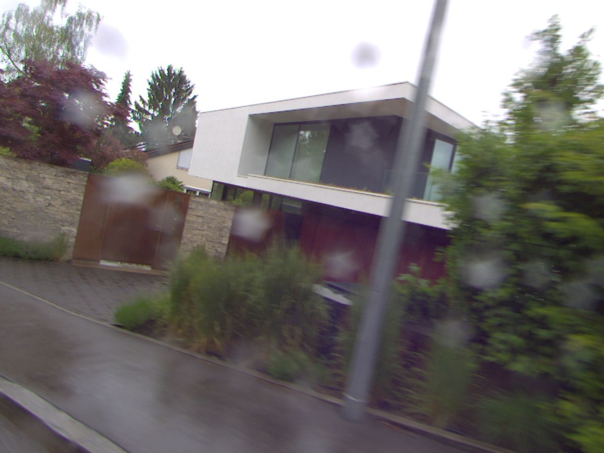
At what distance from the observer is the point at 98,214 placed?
1223 cm

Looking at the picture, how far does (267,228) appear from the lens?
14.4m

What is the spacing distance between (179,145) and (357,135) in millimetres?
26184

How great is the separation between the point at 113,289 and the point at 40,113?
23.3ft

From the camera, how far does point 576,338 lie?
3.32 meters

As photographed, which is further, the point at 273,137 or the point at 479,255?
the point at 273,137

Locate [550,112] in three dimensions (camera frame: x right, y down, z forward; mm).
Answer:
(1647, -733, 3029)

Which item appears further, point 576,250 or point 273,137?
point 273,137

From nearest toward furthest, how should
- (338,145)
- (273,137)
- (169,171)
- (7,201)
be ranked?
(7,201) → (338,145) → (273,137) → (169,171)

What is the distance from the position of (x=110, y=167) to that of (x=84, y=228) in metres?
18.2

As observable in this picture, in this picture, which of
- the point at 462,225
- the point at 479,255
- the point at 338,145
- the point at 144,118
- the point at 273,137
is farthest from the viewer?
the point at 144,118

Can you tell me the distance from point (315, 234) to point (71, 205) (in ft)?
20.5

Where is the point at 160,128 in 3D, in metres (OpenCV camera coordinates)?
(-15.61, -10.58, 56.76)

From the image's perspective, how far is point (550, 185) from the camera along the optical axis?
357cm

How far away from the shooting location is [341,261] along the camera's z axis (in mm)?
12894

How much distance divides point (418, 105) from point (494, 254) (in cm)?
185

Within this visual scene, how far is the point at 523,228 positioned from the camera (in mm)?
3526

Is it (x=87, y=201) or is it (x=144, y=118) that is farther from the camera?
(x=144, y=118)

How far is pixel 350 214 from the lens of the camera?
42.1 feet

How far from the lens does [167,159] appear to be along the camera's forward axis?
3957 cm

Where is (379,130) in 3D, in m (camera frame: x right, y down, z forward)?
(2.53, -3.00, 15.45)

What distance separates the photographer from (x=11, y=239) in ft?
37.1

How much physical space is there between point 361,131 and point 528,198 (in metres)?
12.9
